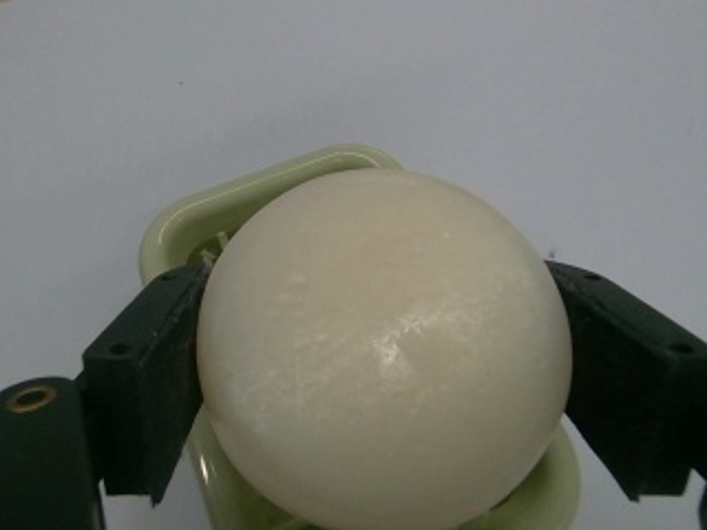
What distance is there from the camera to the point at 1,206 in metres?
0.18

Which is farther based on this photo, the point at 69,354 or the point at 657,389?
the point at 69,354

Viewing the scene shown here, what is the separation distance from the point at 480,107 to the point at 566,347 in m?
0.15

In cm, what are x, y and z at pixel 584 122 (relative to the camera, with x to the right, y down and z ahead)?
(9.4, -5.8, 20.2)

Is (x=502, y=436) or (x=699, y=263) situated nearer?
(x=502, y=436)

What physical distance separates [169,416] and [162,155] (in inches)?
5.61

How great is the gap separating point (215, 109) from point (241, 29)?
0.05 metres

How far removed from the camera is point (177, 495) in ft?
0.44

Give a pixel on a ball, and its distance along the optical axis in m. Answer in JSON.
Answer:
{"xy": [381, 345], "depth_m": 0.071}

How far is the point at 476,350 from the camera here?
7.3cm

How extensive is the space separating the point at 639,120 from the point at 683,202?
0.132 ft

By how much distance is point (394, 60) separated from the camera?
0.704 ft

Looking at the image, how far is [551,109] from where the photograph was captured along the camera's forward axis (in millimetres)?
204

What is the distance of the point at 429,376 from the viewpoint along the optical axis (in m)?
0.07

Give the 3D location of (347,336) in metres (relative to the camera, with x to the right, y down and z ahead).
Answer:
(-0.001, 0.011, 0.072)

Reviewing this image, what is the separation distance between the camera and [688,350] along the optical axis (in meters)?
0.07

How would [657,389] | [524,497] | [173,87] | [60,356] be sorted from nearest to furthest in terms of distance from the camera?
[657,389]
[524,497]
[60,356]
[173,87]

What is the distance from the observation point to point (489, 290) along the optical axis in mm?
77
